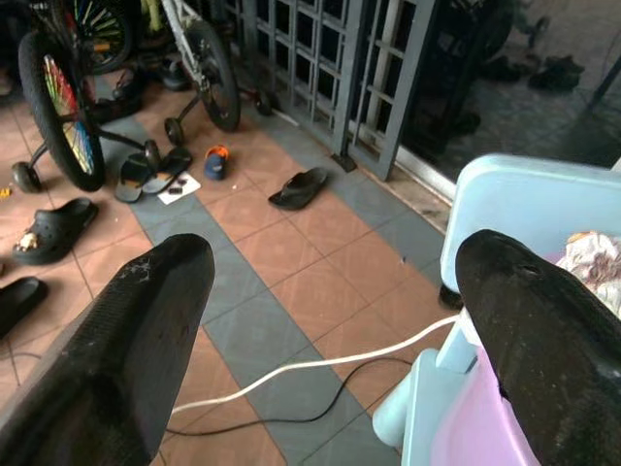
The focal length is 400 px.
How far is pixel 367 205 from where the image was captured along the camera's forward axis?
122.6 centimetres

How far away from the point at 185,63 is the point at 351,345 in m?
1.10

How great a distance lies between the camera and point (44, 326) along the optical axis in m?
0.92

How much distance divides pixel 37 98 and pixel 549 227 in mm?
1081

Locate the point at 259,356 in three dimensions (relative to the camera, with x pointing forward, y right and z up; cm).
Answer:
(90.0, -12.6, -28.6)

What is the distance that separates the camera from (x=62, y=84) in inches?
43.10

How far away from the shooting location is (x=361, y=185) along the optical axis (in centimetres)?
127.9

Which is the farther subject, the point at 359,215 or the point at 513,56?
the point at 359,215

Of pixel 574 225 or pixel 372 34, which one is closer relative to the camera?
pixel 574 225

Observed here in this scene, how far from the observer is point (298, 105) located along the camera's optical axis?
1443 mm

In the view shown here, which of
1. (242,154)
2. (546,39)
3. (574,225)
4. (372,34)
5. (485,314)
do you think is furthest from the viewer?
(242,154)

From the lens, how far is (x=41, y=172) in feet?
4.04

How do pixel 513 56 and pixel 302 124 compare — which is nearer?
pixel 513 56

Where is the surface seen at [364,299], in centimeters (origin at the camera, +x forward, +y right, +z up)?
(101.1, 12.9, -17.2)

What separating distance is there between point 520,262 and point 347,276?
983 millimetres

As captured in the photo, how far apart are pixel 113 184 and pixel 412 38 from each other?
97.3cm

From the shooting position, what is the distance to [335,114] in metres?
1.29

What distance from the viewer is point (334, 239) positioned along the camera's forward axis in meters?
1.13

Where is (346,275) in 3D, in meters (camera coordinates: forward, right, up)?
(1.053, 0.088, -0.114)

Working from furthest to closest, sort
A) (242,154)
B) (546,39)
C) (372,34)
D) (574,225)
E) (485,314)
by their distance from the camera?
1. (242,154)
2. (372,34)
3. (546,39)
4. (574,225)
5. (485,314)

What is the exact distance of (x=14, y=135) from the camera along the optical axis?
134.4 centimetres

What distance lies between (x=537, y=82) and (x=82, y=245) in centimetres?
125.1

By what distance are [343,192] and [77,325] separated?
1207 millimetres
